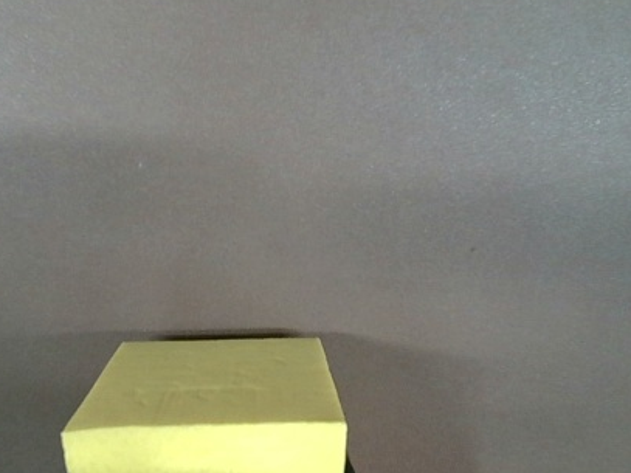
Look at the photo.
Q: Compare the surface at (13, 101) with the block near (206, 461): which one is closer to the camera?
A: the block near (206, 461)
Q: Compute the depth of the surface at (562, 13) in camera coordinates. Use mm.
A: 188 mm
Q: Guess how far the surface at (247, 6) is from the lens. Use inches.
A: 7.0 in
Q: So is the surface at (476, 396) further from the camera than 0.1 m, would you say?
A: yes
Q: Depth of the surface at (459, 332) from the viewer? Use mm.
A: 201 mm
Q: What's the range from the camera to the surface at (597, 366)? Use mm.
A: 207 mm
